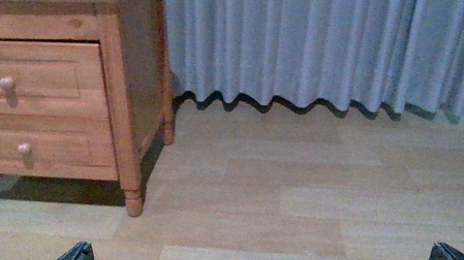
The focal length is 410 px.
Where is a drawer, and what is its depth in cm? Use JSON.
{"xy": [24, 77], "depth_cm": 77.2}
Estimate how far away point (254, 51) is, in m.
1.255
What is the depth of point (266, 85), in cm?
131.5
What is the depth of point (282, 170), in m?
1.142
